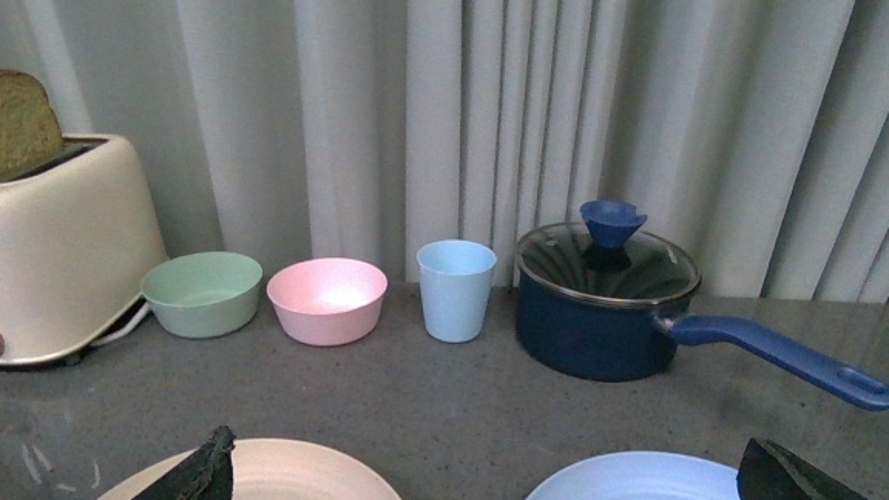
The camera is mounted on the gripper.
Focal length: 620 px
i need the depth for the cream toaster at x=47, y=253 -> I'd say 50.6 cm.
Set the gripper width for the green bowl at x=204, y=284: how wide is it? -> Approximately 10.8 cm.
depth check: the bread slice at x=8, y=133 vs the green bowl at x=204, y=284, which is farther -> Probably the green bowl.
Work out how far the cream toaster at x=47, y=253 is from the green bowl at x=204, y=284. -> About 16.7 cm, straight-line.
